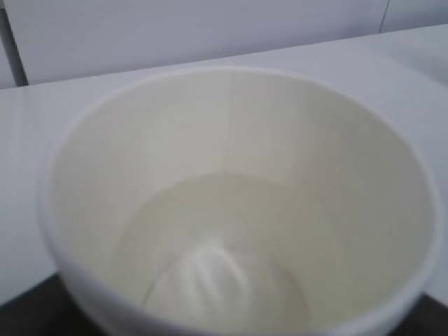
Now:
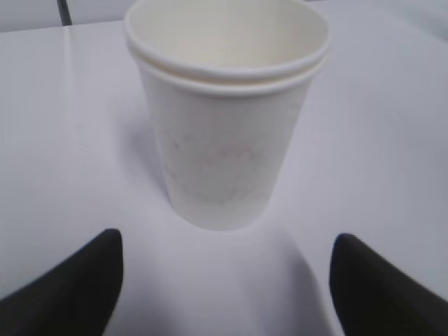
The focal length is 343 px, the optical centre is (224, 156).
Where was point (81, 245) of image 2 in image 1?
out of view
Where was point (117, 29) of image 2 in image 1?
[83, 89]
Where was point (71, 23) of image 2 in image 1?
[27, 83]
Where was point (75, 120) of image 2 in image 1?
[13, 235]
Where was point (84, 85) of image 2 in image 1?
[33, 175]
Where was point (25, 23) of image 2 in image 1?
out of view
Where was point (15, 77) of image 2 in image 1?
out of view
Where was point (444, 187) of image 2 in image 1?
out of view
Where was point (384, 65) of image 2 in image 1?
[403, 124]
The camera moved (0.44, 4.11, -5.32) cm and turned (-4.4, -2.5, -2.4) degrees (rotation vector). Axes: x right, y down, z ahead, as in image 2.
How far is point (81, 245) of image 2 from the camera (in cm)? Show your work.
In image 1: out of view, so can't triangulate
Depth by eye ≈ 14.6 cm
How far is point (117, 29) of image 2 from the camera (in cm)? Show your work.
In image 1: (83, 89)
Lens distortion: small
Without the rotation = (83, 89) rotated by (4.4, 2.5, 2.4) degrees = (101, 57)
Shift in y = 57 − 29 = 28 px
Pixels from centre = 57 − 156 = -99 px
Depth = (focal length × move down − pixels from centre × move ahead) ÷ shift = (343 × 4.11 − (-99) × (-5.32)) ÷ 28 = (1409.73 − 526.68) ÷ 28 = 883.05 ÷ 28 = 31.5 cm
